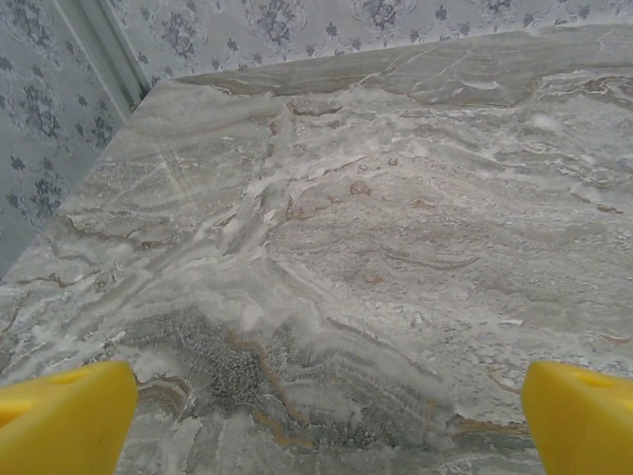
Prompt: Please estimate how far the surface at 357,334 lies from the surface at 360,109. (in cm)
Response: Around 21.0 centimetres.

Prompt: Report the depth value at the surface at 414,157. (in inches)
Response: It's roughly 10.5 inches from the lens.

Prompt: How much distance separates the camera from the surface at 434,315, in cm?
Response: It's about 18.3 centimetres away.

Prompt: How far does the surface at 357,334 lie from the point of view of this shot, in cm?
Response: I'd say 18.3 centimetres.

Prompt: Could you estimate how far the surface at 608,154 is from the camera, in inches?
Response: 9.3 inches.

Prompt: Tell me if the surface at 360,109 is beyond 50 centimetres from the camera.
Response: nope

